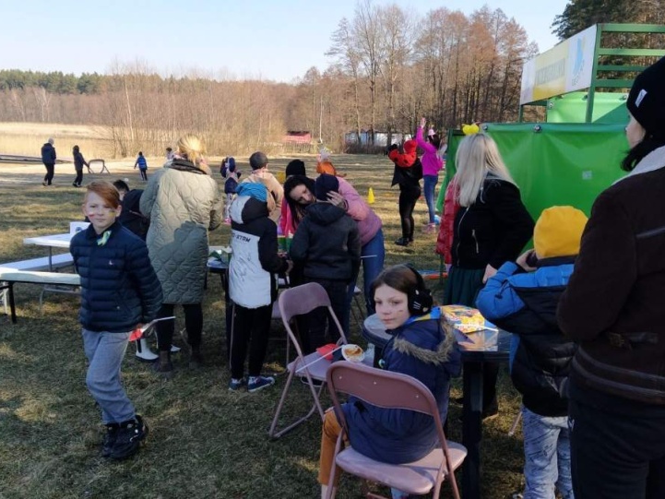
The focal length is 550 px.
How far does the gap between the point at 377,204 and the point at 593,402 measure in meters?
12.8

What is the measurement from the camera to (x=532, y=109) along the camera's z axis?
32.1 metres

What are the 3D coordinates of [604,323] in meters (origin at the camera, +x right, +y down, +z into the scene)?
(0.70, 0.19, 1.39)

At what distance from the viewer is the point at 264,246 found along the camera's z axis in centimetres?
396

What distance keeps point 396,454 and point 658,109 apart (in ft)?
5.41

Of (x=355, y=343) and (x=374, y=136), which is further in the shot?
(x=374, y=136)

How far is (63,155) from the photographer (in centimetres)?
3603

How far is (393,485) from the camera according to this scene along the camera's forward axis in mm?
2237

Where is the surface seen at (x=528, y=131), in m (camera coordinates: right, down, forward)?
(1.58, -0.95, 4.39)

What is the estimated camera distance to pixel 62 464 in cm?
337

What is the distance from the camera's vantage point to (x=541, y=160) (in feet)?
14.1

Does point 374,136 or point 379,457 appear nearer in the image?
point 379,457

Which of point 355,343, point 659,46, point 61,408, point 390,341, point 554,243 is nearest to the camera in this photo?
point 554,243

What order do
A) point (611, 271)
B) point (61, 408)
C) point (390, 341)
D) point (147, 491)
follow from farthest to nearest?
point (61, 408)
point (147, 491)
point (390, 341)
point (611, 271)

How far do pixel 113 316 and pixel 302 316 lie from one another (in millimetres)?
1395

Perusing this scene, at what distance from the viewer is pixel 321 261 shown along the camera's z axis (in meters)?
4.16

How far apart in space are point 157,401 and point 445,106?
159 feet

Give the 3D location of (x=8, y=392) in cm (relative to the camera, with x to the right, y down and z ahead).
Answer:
(-248, 110, 432)

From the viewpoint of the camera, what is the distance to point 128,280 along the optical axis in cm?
331

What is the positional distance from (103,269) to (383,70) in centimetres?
5099

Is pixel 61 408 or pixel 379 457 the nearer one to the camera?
pixel 379 457

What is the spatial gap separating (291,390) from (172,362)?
119 centimetres

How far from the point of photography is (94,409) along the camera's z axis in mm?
4059
